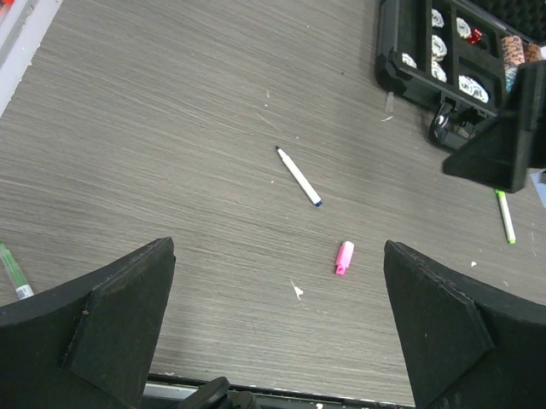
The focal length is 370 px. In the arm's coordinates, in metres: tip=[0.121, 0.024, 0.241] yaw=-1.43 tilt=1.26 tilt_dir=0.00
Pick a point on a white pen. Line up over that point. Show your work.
White pen: pixel (287, 161)
Spot straight below the gripper: (180, 304)
Offset right in the picture ≈ 0.107 m
Offset up in the picture ≈ 0.170 m
Picture right, in the arm's axes = (cos(yaw), sin(yaw)) = (cos(-1.43), sin(-1.43)) = (0.140, -0.990)
Picture up, in the arm's axes = (-sin(yaw), cos(yaw)) = (0.990, 0.140)
Move = offset right · picture right + offset up · picture up = 0.107 · (0.140, -0.990) + 0.170 · (0.990, 0.140) = (0.183, -0.082) m
Goal = tip + move = (0.121, 0.024) + (0.183, -0.082) = (0.304, -0.058) m
Distance to move = √(0.183² + (-0.082)²) = 0.201 m
Lined up before moving (within 0.02 m)? 0.201 ≥ 0.02, so no
